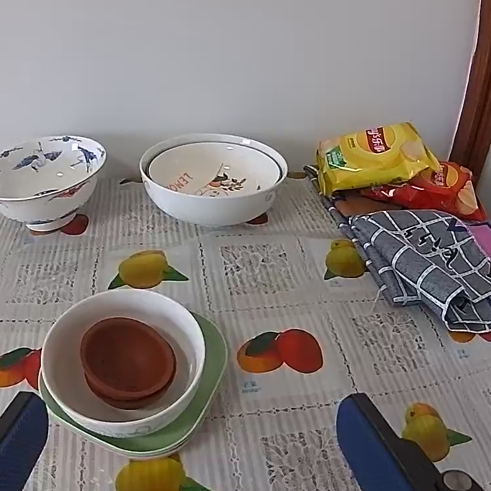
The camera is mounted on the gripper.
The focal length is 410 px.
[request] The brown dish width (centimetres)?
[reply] Approximately 7.3 centimetres.
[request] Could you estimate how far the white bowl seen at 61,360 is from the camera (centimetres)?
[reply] Approximately 29.7 centimetres.
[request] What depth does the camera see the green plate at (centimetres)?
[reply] Approximately 27.7 centimetres.
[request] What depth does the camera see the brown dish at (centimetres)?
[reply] Approximately 30.7 centimetres.
